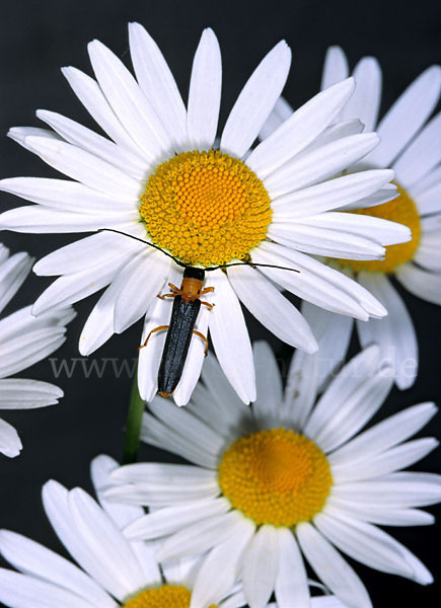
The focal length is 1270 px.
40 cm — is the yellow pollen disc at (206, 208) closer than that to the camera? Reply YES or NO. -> YES.
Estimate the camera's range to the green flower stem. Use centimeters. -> 15.6 cm.
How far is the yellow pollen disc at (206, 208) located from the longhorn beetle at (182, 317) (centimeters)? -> 1.5 cm.
